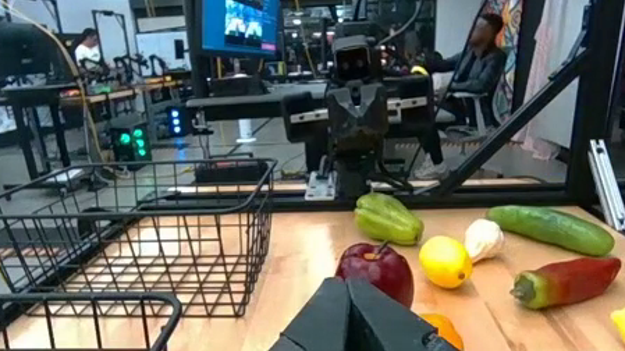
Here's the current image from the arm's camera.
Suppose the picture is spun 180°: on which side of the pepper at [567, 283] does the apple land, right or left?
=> right
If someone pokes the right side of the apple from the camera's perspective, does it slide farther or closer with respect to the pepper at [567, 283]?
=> farther
